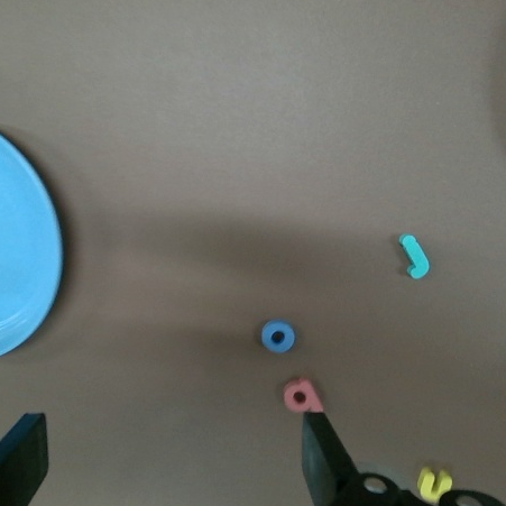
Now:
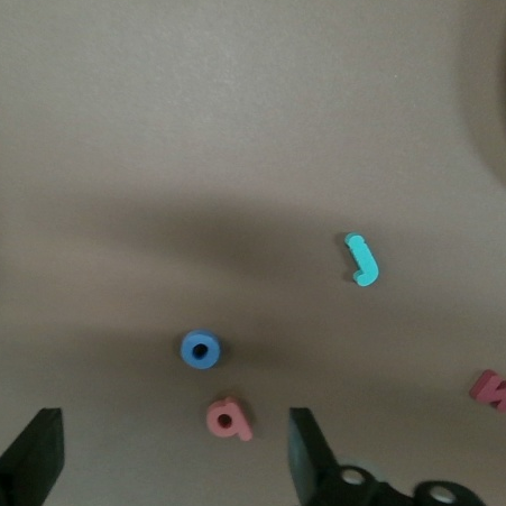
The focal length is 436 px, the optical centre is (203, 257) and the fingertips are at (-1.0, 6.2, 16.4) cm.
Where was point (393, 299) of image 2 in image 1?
[442, 288]
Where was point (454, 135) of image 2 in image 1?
[490, 148]
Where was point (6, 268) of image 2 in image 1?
[119, 272]
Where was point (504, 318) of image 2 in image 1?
out of view
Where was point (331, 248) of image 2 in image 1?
[387, 247]
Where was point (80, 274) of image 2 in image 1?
[178, 276]
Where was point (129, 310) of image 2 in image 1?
[218, 304]
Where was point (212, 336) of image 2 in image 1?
[288, 324]
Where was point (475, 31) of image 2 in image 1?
[503, 63]
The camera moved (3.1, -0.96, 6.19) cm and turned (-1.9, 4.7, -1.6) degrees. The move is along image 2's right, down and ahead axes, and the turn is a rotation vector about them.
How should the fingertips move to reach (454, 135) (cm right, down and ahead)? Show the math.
In image 1: (490, 148)
Lens distortion: small, but the parallax is too slight for a reliable depth
Depth ≈ 25.0 cm
Right of the camera ≈ 14.6 cm
Down from the camera ≈ -7.1 cm
From the fingertips = (right, down, depth) - fingertips = (14.6, -7.1, 25.0) - (-1.0, 6.2, 16.4) = (15.6, -13.3, 8.6) cm
Between the fingers? no
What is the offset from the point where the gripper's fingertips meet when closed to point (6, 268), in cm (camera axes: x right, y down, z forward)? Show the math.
In image 1: (119, 272)
Lens distortion: small
Without the rotation = (119, 272) rotated by (1.9, -4.7, 1.6) degrees = (81, 255)
Shift in x = 81 - 6 = 75 px
Pixels from centre = 81 - 203 = -122 px
Depth = (focal length × move right - pixels from centre × move ahead) / shift = (436 × 3.1 - (-122) × 6.19) / 75 = (1351.6 - (-755.18)) / 75 = 2106.78 / 75 = 28.1 cm
Right of the camera = (x - centre x) × depth / focal length = (6 - 203) × 28.1 / 436 = -12.7 cm
Down from the camera = (y - centre y) × depth / focal length = (268 - 257) × 28.1 / 436 = 0.7 cm
From the fingertips = (right, down, depth) - fingertips = (-12.7, 0.7, 28.1) - (-1.0, 6.2, 16.4) = (-11.7, -5.5, 11.7) cm
Between the fingers? no
